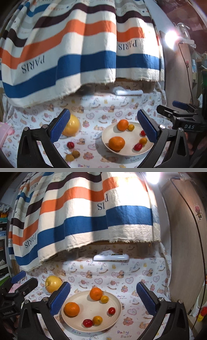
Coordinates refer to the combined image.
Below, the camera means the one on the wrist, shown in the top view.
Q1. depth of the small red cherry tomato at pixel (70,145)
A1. ~18.4 cm

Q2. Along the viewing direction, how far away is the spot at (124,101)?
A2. ~34.6 cm

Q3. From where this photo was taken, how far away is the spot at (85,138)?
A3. ~24.7 cm

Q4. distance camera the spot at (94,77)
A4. ~28.0 cm

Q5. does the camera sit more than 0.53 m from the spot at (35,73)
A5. no

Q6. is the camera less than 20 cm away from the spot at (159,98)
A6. no

